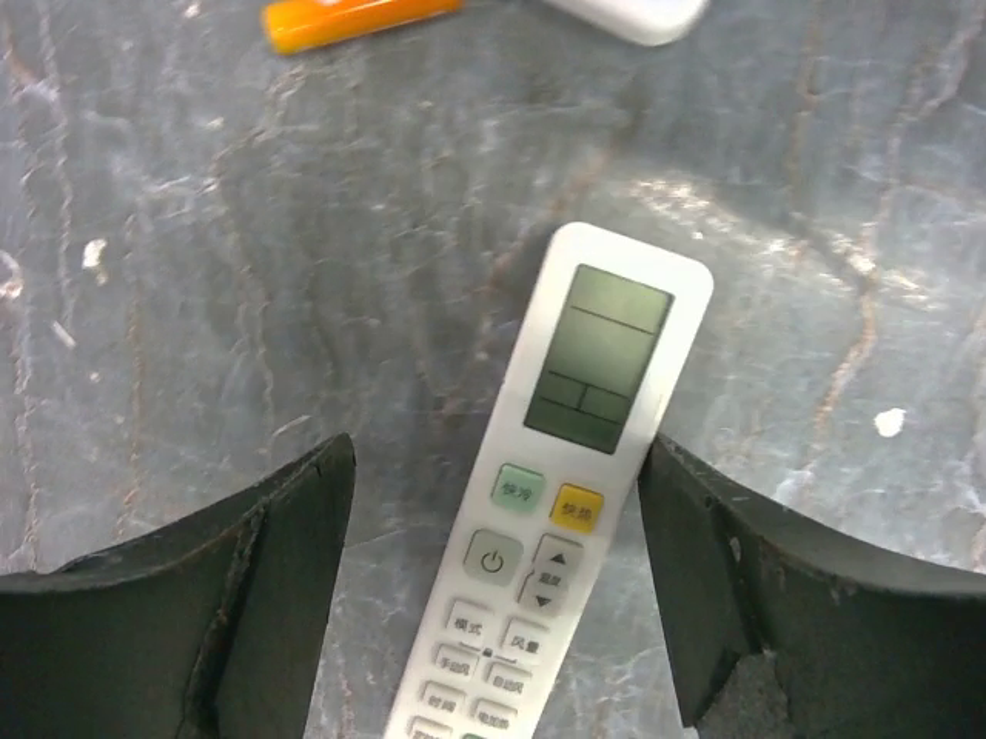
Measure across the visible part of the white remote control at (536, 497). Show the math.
Real size ≈ 3.5 cm
Edges: (472, 475), (615, 525)
Size in pixels = sqrt((615 - 472)^2 + (525 - 475)^2) = 151 px
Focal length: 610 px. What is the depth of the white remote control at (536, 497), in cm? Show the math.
Distance from the camera = focal length * real size / size in pixels = 610 * 3.5 / 151 = 14.1 cm
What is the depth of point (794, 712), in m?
0.073
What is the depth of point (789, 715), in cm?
7.4
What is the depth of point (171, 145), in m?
0.144
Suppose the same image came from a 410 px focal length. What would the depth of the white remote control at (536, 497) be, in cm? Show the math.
Distance from the camera = focal length * real size / size in pixels = 410 * 3.5 / 151 = 9.5 cm
